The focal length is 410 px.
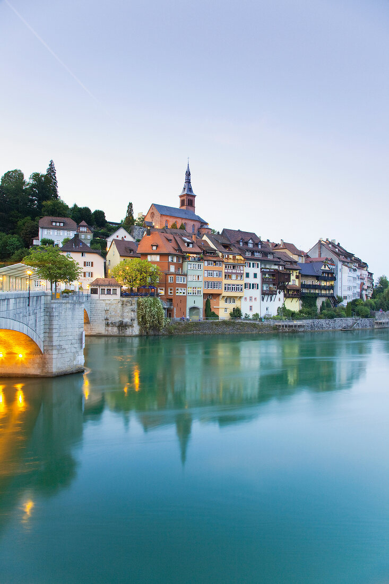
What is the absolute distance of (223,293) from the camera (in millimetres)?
58250

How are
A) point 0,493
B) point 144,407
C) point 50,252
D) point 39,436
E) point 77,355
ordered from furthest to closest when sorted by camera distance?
point 50,252, point 77,355, point 144,407, point 39,436, point 0,493

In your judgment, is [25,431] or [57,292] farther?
[57,292]

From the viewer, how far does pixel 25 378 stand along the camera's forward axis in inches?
894

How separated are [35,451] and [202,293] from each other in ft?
140

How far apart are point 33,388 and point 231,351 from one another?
22.4 metres

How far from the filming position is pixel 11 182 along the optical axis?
75.6m

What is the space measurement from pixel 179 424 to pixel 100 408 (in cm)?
429

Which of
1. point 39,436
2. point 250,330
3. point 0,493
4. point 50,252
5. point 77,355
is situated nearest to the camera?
point 0,493

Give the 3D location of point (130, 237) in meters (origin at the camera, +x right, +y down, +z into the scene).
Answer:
(-11.47, -9.81, 73.62)

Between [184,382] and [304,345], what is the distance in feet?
81.7

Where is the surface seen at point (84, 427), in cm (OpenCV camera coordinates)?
(-456, 561, 1712)

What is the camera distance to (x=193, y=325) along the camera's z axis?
2036 inches

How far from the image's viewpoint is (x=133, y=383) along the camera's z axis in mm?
25000

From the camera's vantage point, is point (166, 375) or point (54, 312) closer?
point (54, 312)

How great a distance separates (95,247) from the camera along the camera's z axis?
6875 cm

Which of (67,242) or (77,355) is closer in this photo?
(77,355)

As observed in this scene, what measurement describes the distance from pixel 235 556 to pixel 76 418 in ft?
35.8

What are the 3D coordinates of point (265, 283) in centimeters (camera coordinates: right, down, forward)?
(1100, -128, 6425)

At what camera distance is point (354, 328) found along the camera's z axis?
71.2 m

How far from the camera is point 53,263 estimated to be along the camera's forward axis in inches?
1698

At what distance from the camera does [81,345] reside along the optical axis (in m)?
24.6

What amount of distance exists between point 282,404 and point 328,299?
58951 millimetres
